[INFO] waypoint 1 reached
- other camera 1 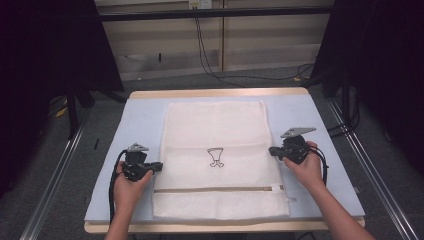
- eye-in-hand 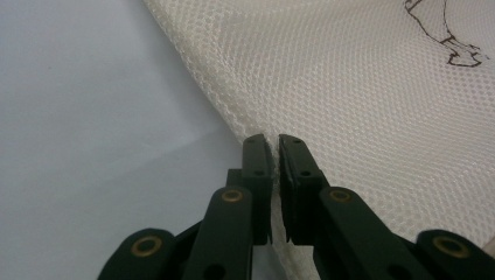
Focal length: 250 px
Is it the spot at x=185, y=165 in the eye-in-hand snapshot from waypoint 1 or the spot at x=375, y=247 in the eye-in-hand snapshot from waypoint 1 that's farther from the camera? spot at x=185, y=165 in the eye-in-hand snapshot from waypoint 1
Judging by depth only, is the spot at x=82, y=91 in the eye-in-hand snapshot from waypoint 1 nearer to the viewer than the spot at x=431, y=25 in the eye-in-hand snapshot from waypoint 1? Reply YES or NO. YES
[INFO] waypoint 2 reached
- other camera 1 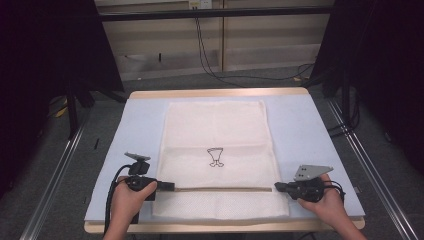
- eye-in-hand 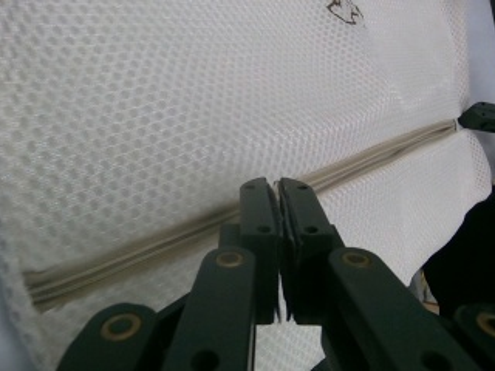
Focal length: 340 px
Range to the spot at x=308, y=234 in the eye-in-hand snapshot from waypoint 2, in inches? 3.0
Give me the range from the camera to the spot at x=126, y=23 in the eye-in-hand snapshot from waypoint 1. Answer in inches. 5.8
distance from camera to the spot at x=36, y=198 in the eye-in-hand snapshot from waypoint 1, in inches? 4.2
